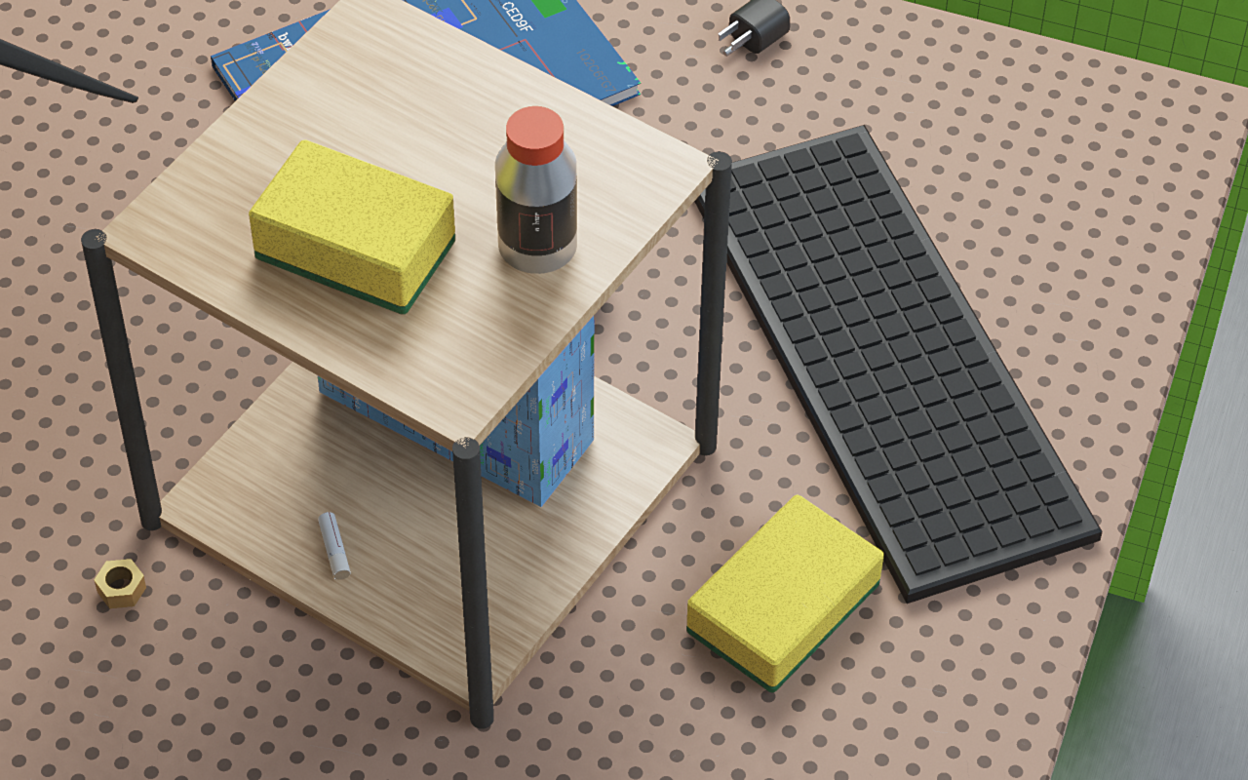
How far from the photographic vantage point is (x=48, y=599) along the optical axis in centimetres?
179.7

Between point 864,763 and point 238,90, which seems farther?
point 238,90

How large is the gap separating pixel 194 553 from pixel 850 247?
471 mm

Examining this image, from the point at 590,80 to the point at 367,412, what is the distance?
1.048 ft

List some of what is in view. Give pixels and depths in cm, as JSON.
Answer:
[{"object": "sponge", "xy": [784, 593], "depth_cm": 176.4}, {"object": "nut", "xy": [114, 574], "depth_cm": 180.1}]

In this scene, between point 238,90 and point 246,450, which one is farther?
point 238,90

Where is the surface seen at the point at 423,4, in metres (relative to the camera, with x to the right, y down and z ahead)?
(-0.140, -0.270, 2.086)

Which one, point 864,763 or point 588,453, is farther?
point 588,453

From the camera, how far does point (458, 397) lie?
1.555 metres

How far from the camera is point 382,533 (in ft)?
5.956

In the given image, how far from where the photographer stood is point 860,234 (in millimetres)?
1954

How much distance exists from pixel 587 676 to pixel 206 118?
51.7cm

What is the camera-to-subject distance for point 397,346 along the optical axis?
5.169 ft

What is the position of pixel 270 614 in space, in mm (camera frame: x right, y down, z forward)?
(-212, 135, 1792)

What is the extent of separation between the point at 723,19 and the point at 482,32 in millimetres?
171

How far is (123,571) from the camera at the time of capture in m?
1.800

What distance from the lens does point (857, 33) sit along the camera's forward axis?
6.852 ft

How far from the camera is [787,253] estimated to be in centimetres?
194.4
